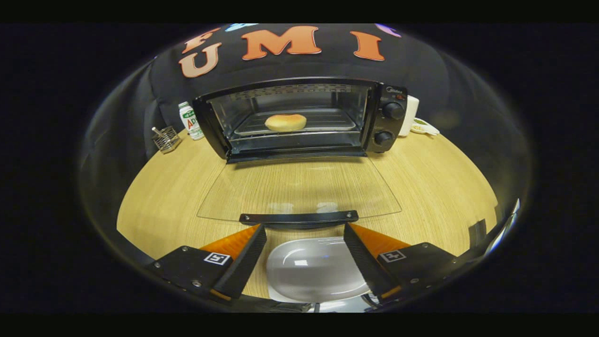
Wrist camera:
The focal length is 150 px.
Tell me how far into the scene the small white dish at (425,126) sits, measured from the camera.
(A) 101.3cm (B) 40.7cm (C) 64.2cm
B
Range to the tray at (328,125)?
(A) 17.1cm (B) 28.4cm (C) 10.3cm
B
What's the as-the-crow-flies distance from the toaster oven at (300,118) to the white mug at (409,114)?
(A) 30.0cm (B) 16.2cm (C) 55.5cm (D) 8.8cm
A
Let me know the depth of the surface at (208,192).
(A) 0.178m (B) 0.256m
B
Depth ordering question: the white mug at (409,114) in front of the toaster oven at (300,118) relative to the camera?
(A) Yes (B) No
B
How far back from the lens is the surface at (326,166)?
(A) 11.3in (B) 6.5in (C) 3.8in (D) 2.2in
A
